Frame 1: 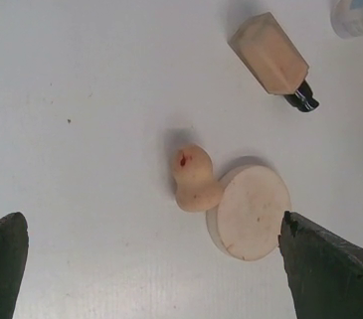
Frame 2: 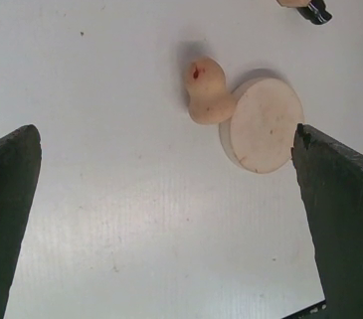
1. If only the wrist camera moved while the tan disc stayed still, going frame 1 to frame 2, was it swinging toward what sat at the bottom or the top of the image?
the bottom
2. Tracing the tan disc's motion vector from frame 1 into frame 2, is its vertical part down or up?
up
